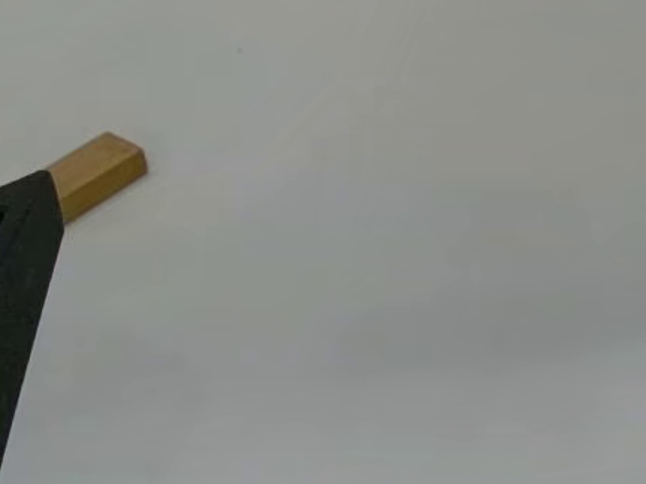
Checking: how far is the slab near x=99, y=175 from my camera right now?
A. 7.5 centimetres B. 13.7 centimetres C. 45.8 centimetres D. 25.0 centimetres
C
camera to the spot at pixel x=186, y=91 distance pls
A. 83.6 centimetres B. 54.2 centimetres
B
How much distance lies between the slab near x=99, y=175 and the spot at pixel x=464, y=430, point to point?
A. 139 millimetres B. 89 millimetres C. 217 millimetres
C
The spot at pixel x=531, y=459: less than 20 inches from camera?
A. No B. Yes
B
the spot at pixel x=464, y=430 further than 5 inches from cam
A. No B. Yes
B
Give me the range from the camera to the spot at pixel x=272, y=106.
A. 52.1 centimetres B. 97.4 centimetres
A
